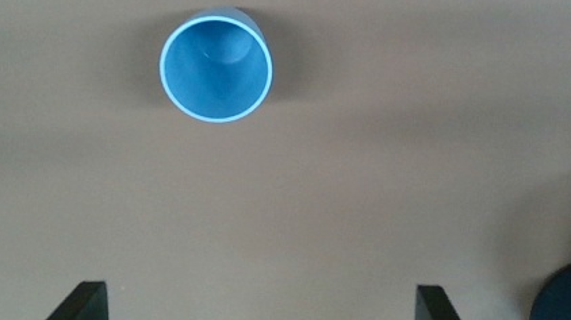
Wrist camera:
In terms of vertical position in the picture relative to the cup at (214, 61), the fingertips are further down.
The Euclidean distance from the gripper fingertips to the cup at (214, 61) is 13.0 in.
